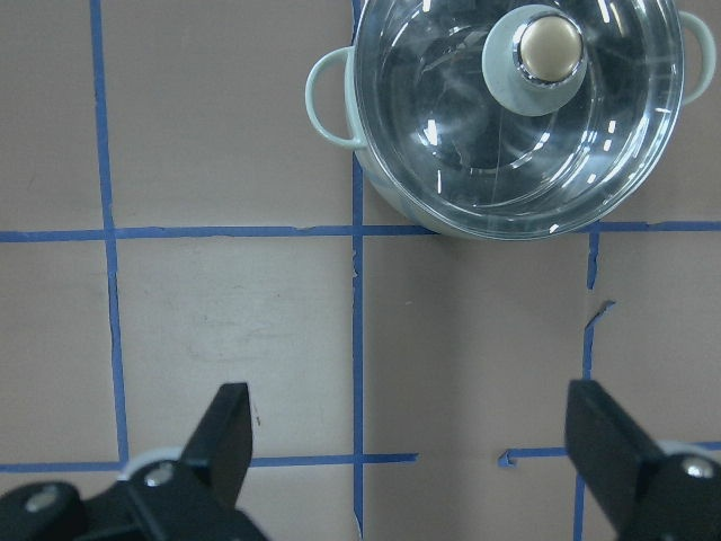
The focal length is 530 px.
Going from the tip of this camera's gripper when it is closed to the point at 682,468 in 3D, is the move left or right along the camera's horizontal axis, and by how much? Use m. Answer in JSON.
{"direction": "right", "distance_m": 0.048}

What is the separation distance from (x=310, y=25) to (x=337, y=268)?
230 mm

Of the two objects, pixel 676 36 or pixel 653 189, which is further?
pixel 653 189

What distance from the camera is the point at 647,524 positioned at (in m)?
0.079

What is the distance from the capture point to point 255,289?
518 mm

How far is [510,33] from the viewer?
0.330 meters

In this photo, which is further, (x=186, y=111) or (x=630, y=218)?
(x=630, y=218)

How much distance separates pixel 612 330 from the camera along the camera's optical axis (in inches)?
21.43

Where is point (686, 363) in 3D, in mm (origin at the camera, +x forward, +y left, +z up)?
(554, -334, -100)

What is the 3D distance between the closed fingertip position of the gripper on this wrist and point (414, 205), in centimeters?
24.9

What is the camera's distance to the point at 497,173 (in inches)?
18.32

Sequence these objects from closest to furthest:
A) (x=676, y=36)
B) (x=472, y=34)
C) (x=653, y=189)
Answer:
1. (x=676, y=36)
2. (x=472, y=34)
3. (x=653, y=189)

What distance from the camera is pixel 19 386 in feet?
1.697

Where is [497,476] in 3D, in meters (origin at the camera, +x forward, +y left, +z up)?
(0.558, -0.135, -0.220)

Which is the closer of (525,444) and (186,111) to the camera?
(186,111)

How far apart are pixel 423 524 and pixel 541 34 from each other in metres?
0.482

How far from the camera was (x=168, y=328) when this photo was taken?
0.518 meters

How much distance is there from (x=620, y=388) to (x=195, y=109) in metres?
0.511

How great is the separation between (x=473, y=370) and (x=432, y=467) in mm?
112

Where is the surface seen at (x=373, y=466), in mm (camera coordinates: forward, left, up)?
(548, -4, -206)

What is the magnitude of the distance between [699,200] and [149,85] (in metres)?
0.549

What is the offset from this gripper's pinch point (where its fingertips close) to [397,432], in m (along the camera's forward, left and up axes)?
(0.386, -0.017, -0.131)

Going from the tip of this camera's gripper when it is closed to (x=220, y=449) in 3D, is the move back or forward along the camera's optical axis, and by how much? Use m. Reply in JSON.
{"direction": "back", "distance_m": 0.043}

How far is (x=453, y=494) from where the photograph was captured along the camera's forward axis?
1.829 ft

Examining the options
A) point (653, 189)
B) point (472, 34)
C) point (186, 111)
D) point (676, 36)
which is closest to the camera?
point (676, 36)

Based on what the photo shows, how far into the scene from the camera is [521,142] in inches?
18.26

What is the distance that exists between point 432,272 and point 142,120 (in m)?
0.311
